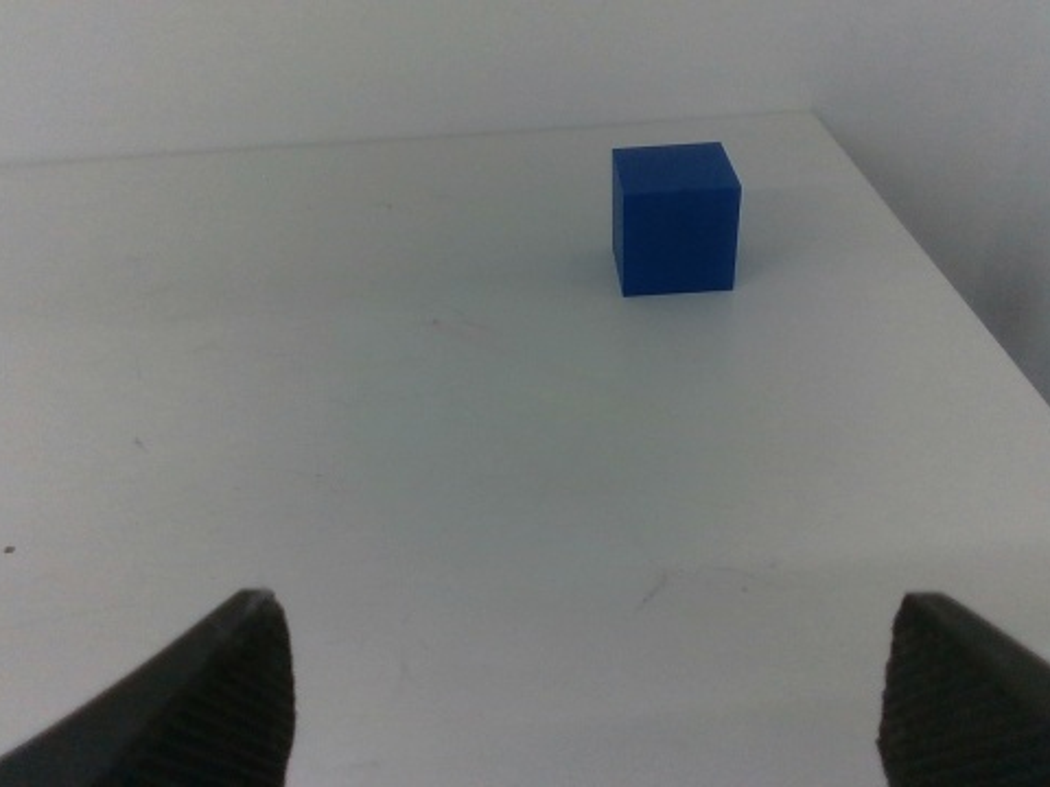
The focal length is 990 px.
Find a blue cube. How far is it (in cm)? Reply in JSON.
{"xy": [677, 189], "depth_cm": 42.1}
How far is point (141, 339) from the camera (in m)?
0.444
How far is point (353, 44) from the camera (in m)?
0.595
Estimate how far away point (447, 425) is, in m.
0.379
